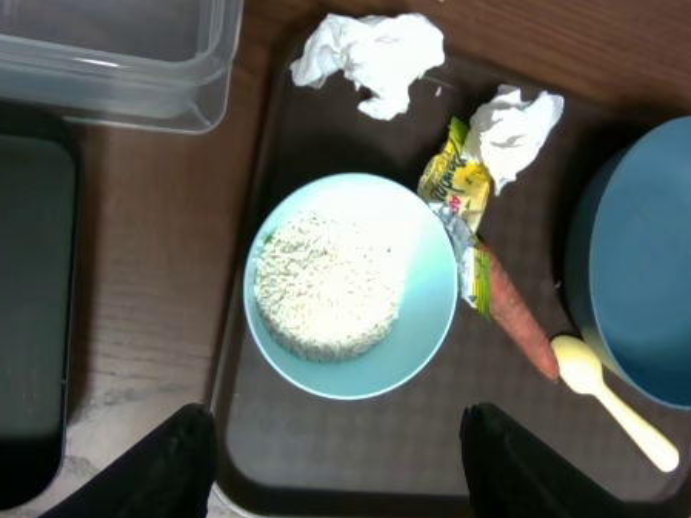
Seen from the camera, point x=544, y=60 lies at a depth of three hundred fifty-eight millimetres.
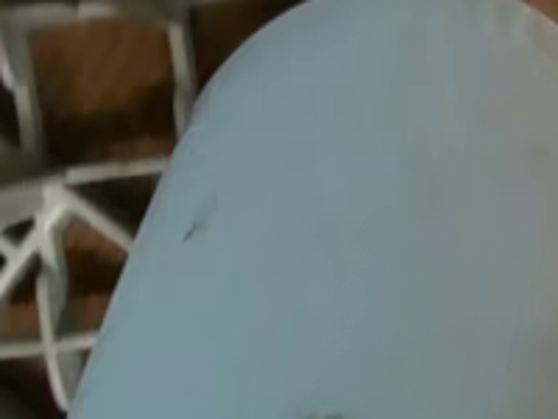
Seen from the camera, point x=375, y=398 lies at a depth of sixty-six millimetres.
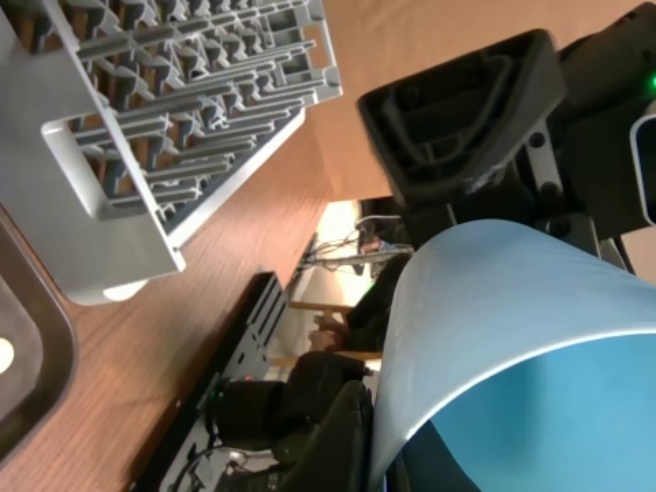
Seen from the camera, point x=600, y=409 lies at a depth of one hundred sixteen millimetres.
